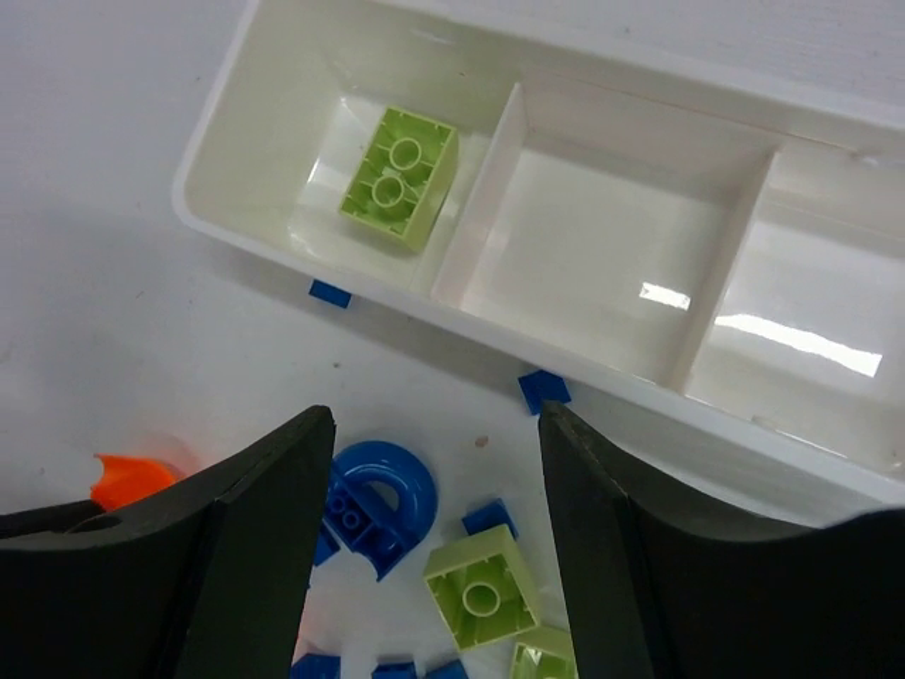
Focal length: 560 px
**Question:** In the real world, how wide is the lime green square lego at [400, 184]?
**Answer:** I'd say 3.6 centimetres.

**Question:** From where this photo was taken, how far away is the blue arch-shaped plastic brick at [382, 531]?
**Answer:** Maybe 21.3 centimetres.

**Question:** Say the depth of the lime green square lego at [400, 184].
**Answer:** The camera is 22.0 centimetres from the lime green square lego at [400, 184].

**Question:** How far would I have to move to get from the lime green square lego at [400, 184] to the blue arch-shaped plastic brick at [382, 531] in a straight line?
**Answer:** About 13.5 centimetres apart.

